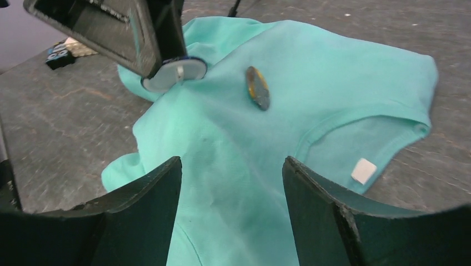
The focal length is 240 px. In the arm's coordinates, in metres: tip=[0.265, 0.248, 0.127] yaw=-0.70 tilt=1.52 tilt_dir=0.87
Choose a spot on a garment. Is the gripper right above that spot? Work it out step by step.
Garment: at (352, 86)
Where the gripper would land: (252, 217)
Error right in the image ≈ 0.131 m
Error up in the image ≈ 0.142 m
Image right, in the arm's axes = (cos(yaw), sin(yaw)) = (cos(-0.70), sin(-0.70)) = (0.765, -0.644)
Image up, in the arm's axes = (-sin(yaw), cos(yaw)) = (0.644, 0.765)
Move = error right × image right + error up × image up = 0.131 × (0.765, -0.644) + 0.142 × (0.644, 0.765) = (0.192, 0.024) m
New position = tip + move = (0.265, 0.248) + (0.192, 0.024) = (0.457, 0.272) m
Distance to move = √(0.192² + 0.024²) = 0.193 m
Lined up (within 0.02 m)? 0.193 ≥ 0.02, so no
